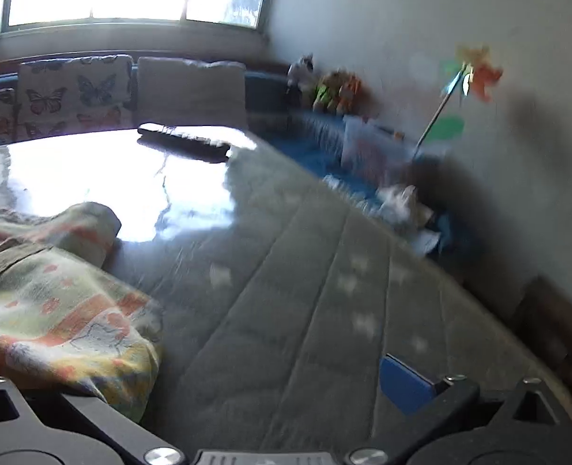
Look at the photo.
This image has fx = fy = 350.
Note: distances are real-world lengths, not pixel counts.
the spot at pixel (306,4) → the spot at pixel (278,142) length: 4 ft
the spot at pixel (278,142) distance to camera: 6 ft
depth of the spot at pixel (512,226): 4 ft
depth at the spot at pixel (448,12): 4 ft
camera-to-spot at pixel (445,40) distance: 4 ft
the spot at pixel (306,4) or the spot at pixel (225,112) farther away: the spot at pixel (306,4)
